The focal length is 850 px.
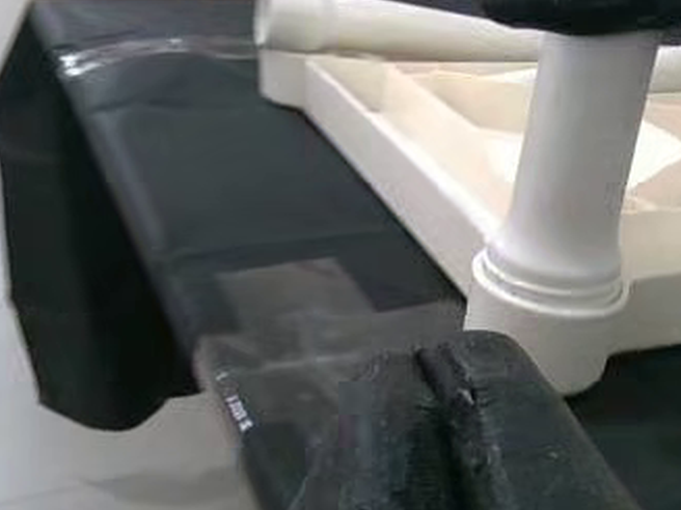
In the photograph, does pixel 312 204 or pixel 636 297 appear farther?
pixel 312 204

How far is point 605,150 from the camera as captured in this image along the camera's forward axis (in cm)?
26.1

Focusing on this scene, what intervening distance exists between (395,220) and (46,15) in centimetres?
47.8

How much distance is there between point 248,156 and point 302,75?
9.4cm

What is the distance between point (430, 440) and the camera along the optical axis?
7.1cm

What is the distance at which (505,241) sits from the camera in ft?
0.939

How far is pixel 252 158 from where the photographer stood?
48.5 centimetres

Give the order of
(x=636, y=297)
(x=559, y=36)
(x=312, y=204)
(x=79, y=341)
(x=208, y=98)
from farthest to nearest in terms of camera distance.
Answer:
(x=79, y=341) > (x=208, y=98) > (x=312, y=204) > (x=636, y=297) > (x=559, y=36)

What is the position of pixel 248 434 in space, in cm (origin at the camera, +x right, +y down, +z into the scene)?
(-2.9, 5.8, 27.5)

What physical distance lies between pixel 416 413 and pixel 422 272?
0.992 feet

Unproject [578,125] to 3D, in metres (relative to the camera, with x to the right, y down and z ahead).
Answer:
(0.074, -0.040, 0.258)

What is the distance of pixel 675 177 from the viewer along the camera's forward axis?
416mm

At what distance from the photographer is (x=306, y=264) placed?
0.377m

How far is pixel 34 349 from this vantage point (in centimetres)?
97.7

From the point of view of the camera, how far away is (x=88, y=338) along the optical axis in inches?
37.79

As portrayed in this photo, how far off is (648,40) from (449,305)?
0.139 metres

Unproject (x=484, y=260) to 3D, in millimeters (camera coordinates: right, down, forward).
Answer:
(51, 2, 295)

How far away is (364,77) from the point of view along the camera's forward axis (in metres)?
0.524

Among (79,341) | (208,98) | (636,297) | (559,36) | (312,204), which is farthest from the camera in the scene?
(79,341)

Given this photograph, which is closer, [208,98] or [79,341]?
[208,98]

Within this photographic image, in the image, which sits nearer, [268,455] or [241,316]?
[268,455]

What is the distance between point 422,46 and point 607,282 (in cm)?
32.2

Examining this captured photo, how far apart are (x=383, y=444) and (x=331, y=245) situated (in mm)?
324
